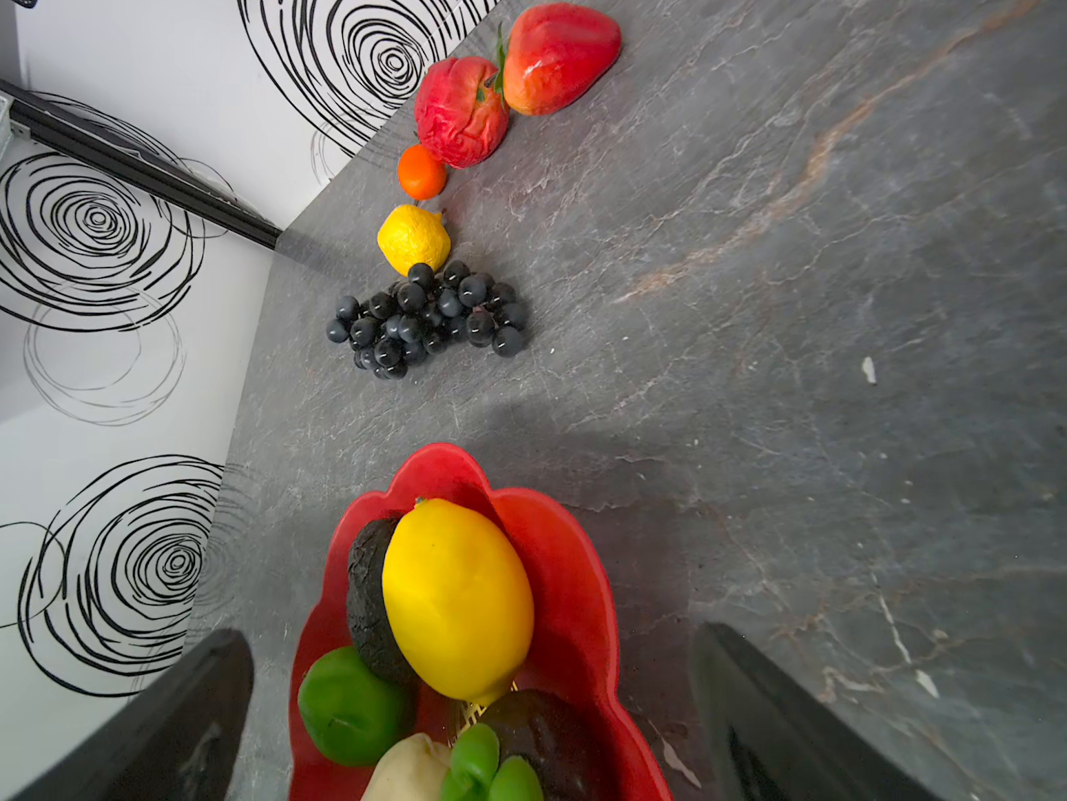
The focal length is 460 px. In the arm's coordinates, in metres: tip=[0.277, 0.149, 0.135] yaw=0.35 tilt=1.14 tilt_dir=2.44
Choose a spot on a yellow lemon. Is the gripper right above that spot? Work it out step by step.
Yellow lemon: at (458, 595)
Spot straight below the gripper: (723, 640)
Error right in the picture: about -0.086 m
Error up in the picture: about 0.014 m
Picture right, in the arm's axes = (cos(yaw), sin(yaw)) = (cos(0.35), sin(0.35)) = (0.939, 0.343)
Picture up, in the arm's axes = (-sin(yaw), cos(yaw)) = (-0.343, 0.939)
Move = error right * picture right + error up * picture up = -0.086 * (0.939, 0.343) + 0.014 * (-0.343, 0.939) = (-0.086, -0.016) m
New position = tip + move = (0.277, 0.149) + (-0.086, -0.016) = (0.191, 0.133) m
Length of the move = sqrt((-0.086)^2 + (-0.016)^2) = 0.087 m
Lined up (within 0.02 m)? 0.087 >= 0.02, so no
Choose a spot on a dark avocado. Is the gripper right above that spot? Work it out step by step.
Dark avocado: at (541, 727)
Spot straight below the gripper: (723, 640)
Error right in the picture: about -0.055 m
Error up in the picture: about -0.028 m
Picture right, in the arm's axes = (cos(yaw), sin(yaw)) = (cos(0.35), sin(0.35)) = (0.939, 0.343)
Picture up, in the arm's axes = (-sin(yaw), cos(yaw)) = (-0.343, 0.939)
Move = error right * picture right + error up * picture up = -0.055 * (0.939, 0.343) + (-0.028) * (-0.343, 0.939) = (-0.042, -0.045) m
New position = tip + move = (0.277, 0.149) + (-0.042, -0.045) = (0.235, 0.104) m
Length of the move = sqrt((-0.042)^2 + (-0.045)^2) = 0.062 m
Lined up (within 0.02 m)? 0.062 >= 0.02, so no
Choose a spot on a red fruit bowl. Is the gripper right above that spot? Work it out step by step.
Red fruit bowl: at (577, 626)
Spot straight below the gripper: (723, 640)
Error right in the picture: about -0.057 m
Error up in the picture: about 0.004 m
Picture right, in the arm's axes = (cos(yaw), sin(yaw)) = (cos(0.35), sin(0.35)) = (0.939, 0.343)
Picture up, in the arm's axes = (-sin(yaw), cos(yaw)) = (-0.343, 0.939)
Move = error right * picture right + error up * picture up = -0.057 * (0.939, 0.343) + 0.004 * (-0.343, 0.939) = (-0.055, -0.016) m
New position = tip + move = (0.277, 0.149) + (-0.055, -0.016) = (0.222, 0.133) m
Length of the move = sqrt((-0.055)^2 + (-0.016)^2) = 0.057 m
Lined up (within 0.02 m)? 0.057 >= 0.02, so no
